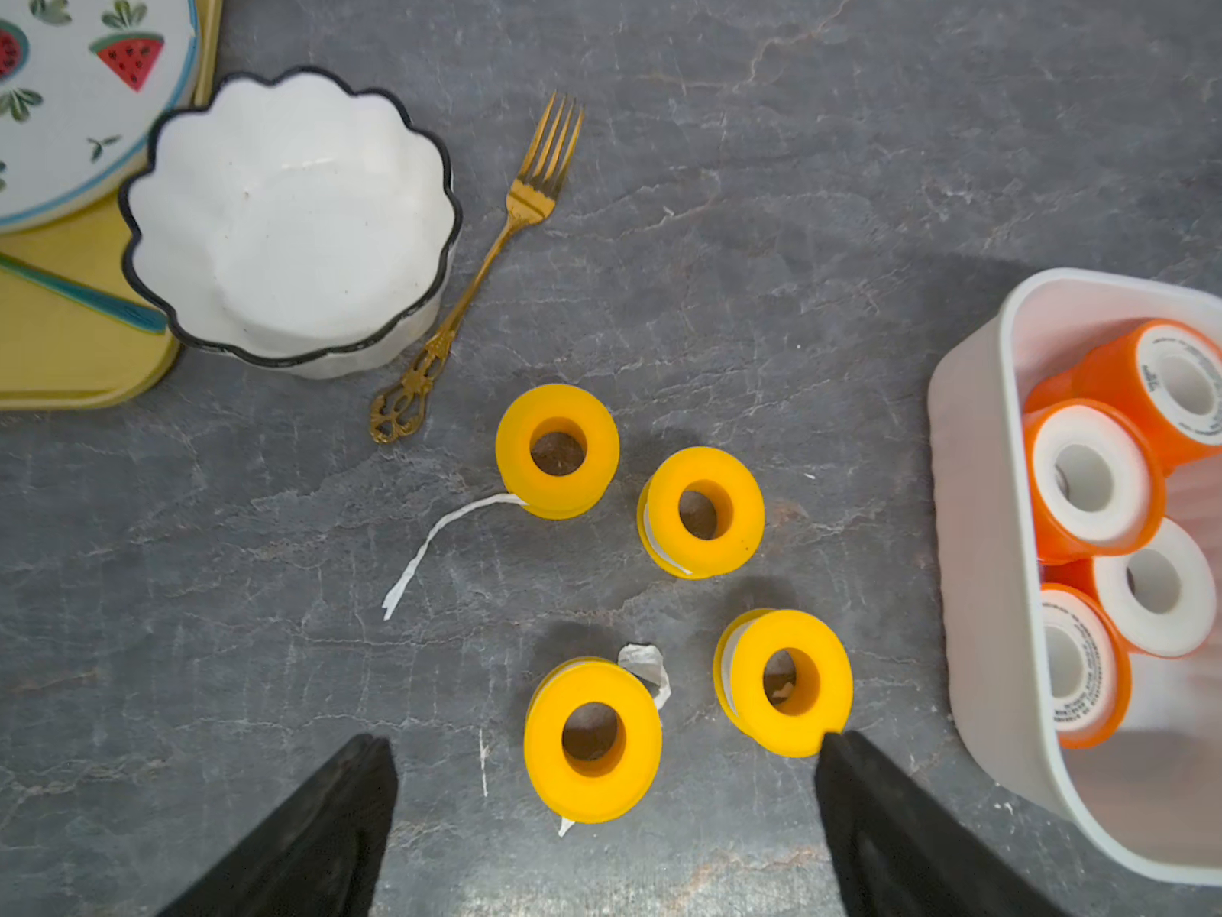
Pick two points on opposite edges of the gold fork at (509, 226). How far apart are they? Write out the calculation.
Real size ≈ 22.5 cm
Opposite edges: (383, 443), (580, 106)
Size in the image = √((580 − 383)² + (443 − 106)²) = 390 px
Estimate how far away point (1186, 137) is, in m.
0.379
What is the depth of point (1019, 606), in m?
0.215
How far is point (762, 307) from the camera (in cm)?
30.0
